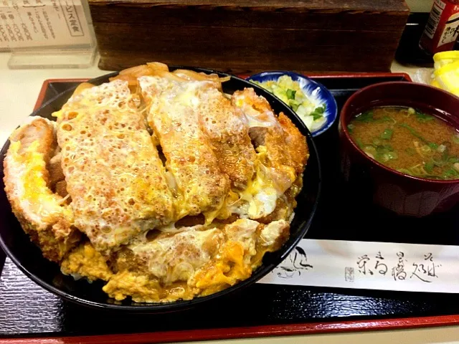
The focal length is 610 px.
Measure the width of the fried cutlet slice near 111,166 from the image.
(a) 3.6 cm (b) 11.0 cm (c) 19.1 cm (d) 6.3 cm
(d) 6.3 cm
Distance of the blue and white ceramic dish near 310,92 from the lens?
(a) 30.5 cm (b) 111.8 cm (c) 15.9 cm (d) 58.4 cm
(d) 58.4 cm
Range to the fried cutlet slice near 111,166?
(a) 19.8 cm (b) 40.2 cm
(b) 40.2 cm
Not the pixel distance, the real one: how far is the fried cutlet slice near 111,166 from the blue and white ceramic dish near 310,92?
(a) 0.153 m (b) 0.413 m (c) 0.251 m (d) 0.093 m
(c) 0.251 m
